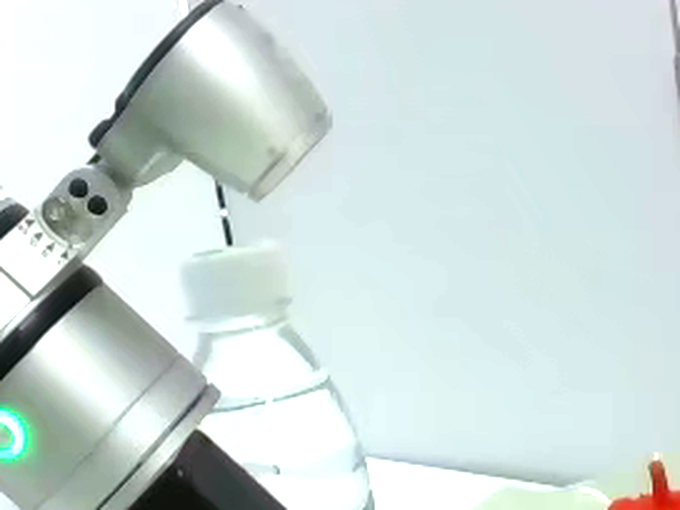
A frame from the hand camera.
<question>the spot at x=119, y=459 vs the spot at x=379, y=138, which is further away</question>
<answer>spot at x=379, y=138</answer>
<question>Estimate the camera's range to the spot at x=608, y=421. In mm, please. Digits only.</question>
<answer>763</answer>
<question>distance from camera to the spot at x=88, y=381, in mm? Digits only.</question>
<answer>357</answer>
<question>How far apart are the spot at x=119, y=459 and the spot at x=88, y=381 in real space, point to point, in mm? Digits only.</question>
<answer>20</answer>
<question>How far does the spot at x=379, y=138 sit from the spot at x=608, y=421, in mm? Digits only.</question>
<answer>216</answer>
